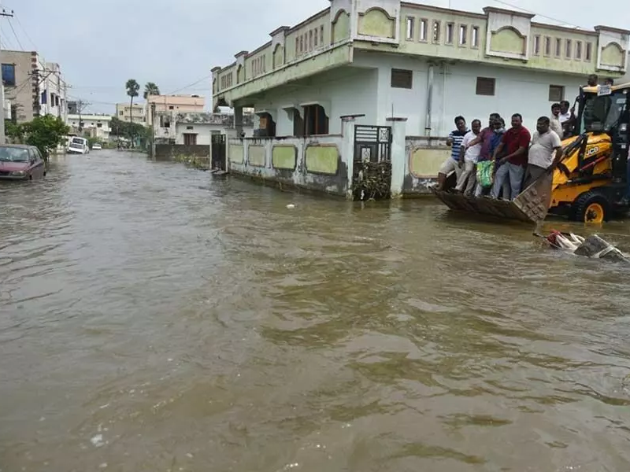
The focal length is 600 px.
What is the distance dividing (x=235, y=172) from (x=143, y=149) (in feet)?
182

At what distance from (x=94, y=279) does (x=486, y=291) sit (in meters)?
3.95

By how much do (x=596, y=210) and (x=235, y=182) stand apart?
555 inches

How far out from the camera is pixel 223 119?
57.9 m

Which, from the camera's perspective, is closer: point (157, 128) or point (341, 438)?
point (341, 438)

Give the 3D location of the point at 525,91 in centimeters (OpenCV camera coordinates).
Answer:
(667, -458, 1878)

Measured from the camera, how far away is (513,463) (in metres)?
2.79

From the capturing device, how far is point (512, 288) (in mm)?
6021

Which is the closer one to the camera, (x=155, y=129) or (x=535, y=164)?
(x=535, y=164)

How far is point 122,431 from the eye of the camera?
10.1 feet

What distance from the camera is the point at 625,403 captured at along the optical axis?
133 inches

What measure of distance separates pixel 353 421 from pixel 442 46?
15258 millimetres

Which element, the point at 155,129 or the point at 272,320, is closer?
the point at 272,320

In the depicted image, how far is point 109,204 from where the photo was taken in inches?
537

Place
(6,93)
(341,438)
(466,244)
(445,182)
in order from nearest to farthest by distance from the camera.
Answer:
(341,438) → (466,244) → (445,182) → (6,93)

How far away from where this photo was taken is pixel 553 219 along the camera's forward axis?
11.2 metres

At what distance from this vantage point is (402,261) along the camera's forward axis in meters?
7.33

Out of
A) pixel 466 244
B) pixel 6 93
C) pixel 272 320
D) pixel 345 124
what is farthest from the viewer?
pixel 6 93

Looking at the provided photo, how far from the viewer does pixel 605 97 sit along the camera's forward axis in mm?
10634

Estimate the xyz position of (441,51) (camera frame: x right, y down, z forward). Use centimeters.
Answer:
(353, -516, 1669)

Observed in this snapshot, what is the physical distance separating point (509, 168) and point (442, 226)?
1.49 m

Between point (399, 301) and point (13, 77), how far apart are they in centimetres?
6095

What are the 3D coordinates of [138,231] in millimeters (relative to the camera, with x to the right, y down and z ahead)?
(-2740, -68, 9555)
